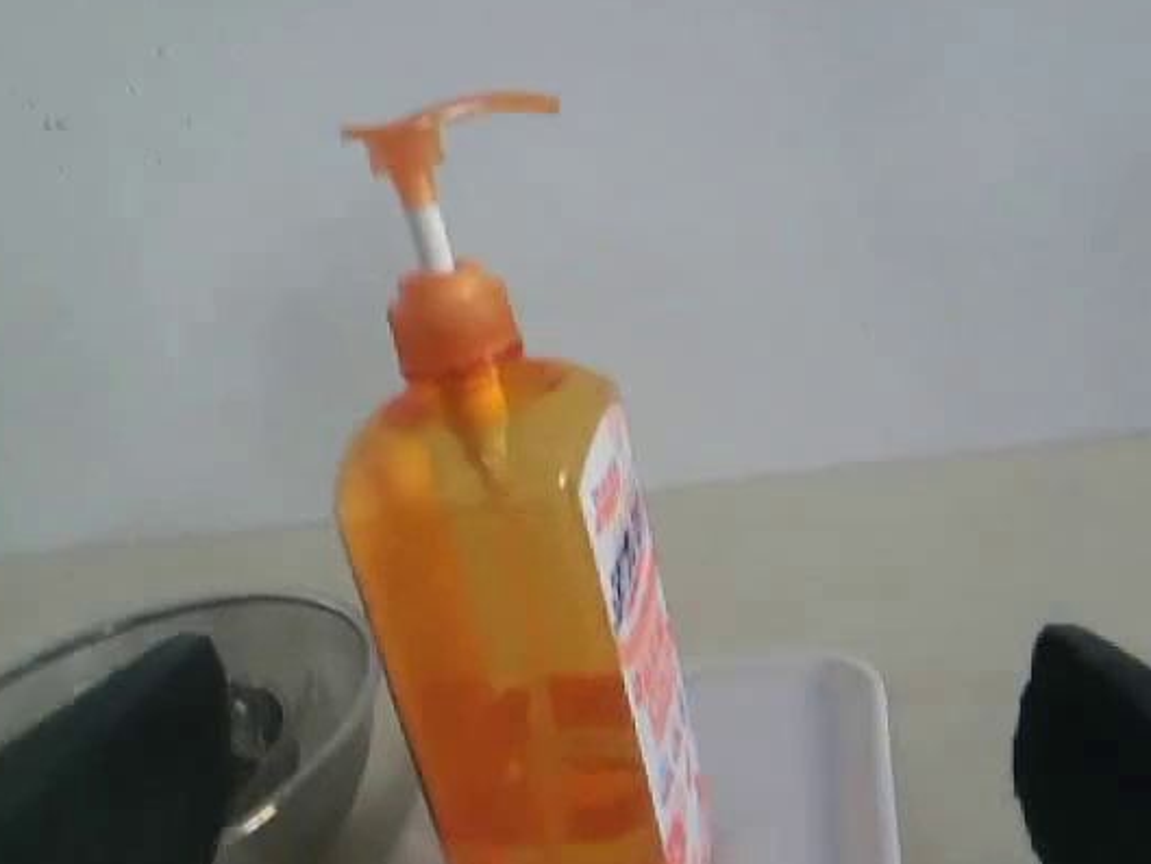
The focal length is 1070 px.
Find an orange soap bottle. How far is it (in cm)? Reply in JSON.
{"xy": [534, 636], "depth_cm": 31.3}
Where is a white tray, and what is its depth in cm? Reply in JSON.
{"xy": [806, 812], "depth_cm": 42.5}
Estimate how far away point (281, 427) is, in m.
0.761
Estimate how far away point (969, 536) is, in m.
0.603
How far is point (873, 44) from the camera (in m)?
0.592
